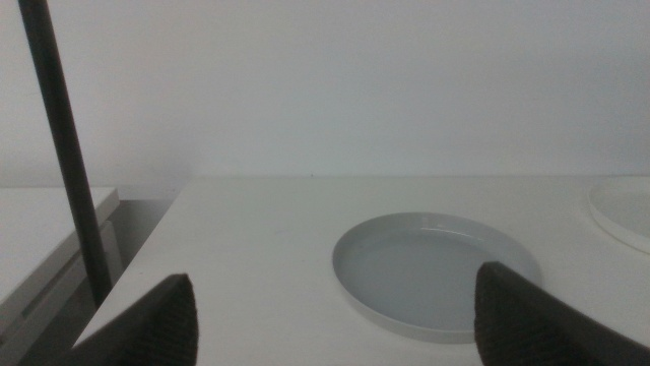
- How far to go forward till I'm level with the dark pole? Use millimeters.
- 283 millimeters in the pointing direction.
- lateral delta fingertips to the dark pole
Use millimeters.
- 224 millimeters left, roughly.
